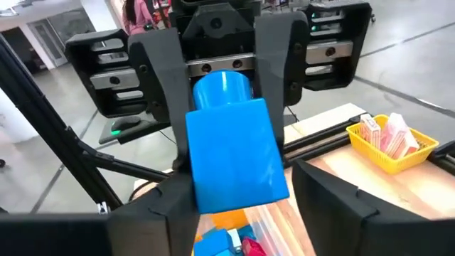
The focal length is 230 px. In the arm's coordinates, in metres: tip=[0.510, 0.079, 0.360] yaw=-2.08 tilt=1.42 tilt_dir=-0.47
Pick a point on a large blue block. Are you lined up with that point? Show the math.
Large blue block: pixel (239, 180)
Where the gripper would land if lowered vertically: (249, 168)
Error right in the image ≈ -0.003 m
Error up in the image ≈ -0.022 m
Image right, in the arm's axes = (cos(yaw), sin(yaw)) = (cos(-2.08), sin(-2.08)) = (-0.487, -0.873)
Image up, in the arm's axes = (-sin(yaw), cos(yaw)) = (0.873, -0.487)
Move = error right × image right + error up × image up = -0.003 × (-0.487, -0.873) + (-0.022) × (0.873, -0.487) = (-0.018, 0.013) m
New position = tip + move = (0.510, 0.079) + (-0.018, 0.013) = (0.492, 0.092) m
Distance to move = √((-0.018)² + 0.013²) = 0.022 m
Lined up (within 0.02 m)? 0.022 ≥ 0.02, so no
